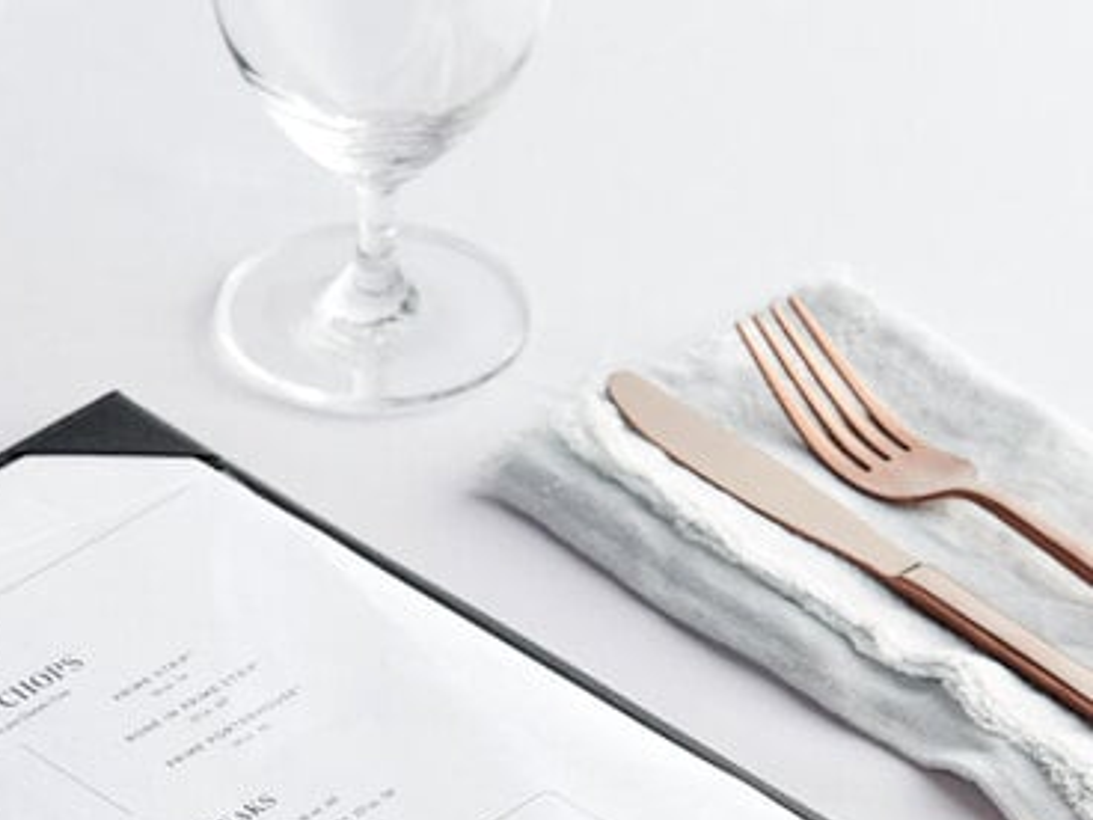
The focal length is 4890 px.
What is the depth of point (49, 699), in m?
1.092
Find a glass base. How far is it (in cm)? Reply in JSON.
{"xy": [384, 352], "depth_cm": 121.1}
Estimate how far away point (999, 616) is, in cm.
112.4
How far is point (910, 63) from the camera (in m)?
1.329
